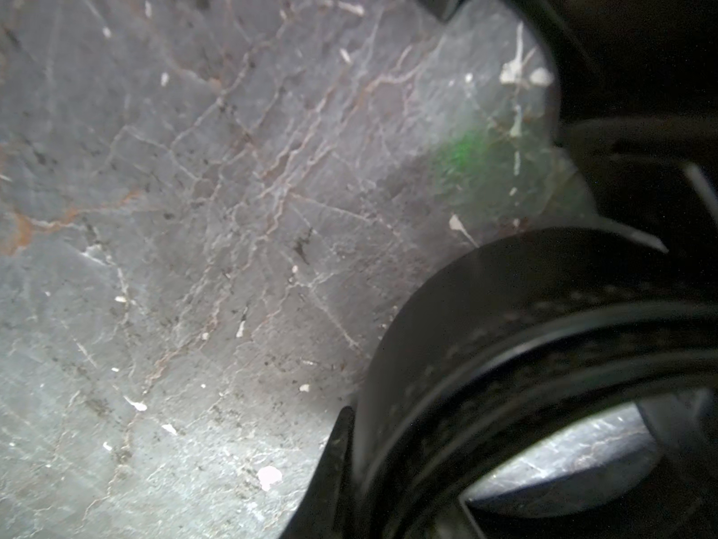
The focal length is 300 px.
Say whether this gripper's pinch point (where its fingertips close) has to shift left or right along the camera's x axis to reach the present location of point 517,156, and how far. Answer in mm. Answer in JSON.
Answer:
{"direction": "right", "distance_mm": 25}

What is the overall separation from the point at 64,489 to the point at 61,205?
0.116 meters

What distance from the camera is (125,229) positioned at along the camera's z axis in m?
0.081

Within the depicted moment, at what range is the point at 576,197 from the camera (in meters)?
0.060

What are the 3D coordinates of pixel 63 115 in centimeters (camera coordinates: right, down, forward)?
(-6.6, -3.2, 7.2)

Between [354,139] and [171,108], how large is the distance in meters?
0.040

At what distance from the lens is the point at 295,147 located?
0.066 metres

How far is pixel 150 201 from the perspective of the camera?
77 millimetres

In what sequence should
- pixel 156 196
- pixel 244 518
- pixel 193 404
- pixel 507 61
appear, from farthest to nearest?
pixel 244 518, pixel 193 404, pixel 156 196, pixel 507 61

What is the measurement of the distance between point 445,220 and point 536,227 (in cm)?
2.0

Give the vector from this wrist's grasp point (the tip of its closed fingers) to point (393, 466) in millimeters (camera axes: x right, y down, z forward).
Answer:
(-1, -12, -37)

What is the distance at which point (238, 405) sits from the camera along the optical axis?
0.325ft

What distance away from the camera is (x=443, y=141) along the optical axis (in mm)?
61

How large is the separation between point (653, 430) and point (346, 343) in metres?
0.086

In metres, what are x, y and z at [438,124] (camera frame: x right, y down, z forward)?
(0.016, -0.028, 0.060)

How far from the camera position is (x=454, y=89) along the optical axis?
0.057 metres

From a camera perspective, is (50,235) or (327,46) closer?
(327,46)

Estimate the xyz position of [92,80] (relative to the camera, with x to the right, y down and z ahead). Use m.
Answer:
(-0.056, -0.038, 0.068)

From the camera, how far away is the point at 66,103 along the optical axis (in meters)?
0.071

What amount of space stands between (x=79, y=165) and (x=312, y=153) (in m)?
0.056

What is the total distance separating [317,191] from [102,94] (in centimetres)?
4.9

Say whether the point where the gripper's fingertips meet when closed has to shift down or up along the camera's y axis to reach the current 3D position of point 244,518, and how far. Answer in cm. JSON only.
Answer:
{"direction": "down", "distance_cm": 4.2}

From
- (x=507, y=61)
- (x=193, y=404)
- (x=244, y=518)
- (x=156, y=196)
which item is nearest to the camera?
(x=507, y=61)

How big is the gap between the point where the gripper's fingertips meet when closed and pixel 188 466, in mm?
73

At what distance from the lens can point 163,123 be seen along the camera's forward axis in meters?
0.069

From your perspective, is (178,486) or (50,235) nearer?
(50,235)

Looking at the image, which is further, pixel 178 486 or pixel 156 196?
pixel 178 486
